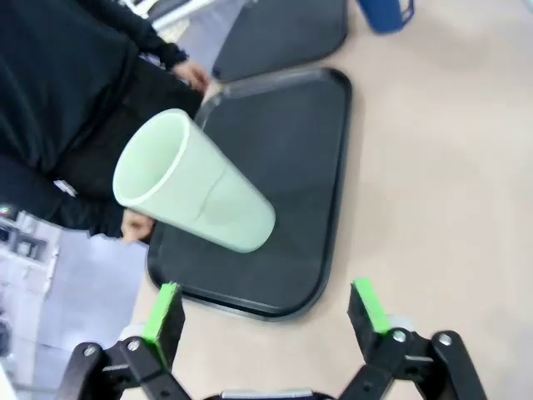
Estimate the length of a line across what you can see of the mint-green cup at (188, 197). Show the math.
Real span ~ 7.7 cm
Endpoints: (163, 222), (228, 160)
Span in the image = sqrt((228 - 163)**2 + (222 - 160)**2) = 90 px
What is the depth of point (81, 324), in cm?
181.0
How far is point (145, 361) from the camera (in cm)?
8.2
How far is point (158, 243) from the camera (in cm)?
40.6
